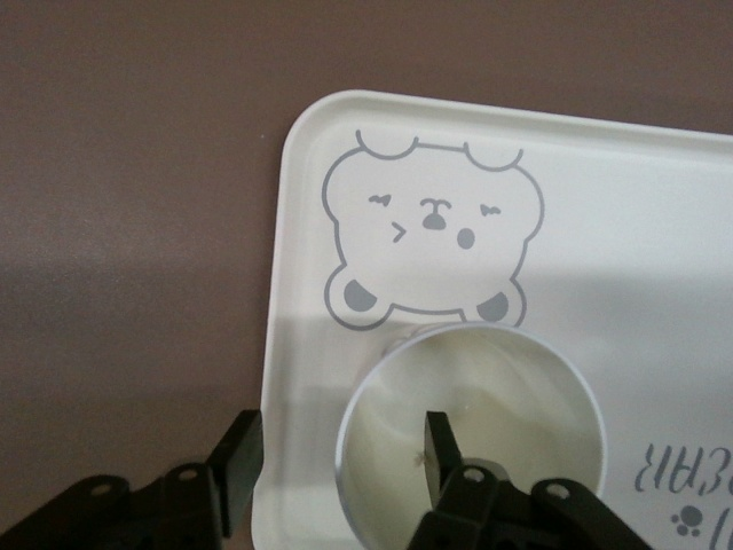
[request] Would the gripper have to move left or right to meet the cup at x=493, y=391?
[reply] Going by the photo, right.
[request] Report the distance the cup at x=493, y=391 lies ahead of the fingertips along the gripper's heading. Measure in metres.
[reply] 0.027 m forward.
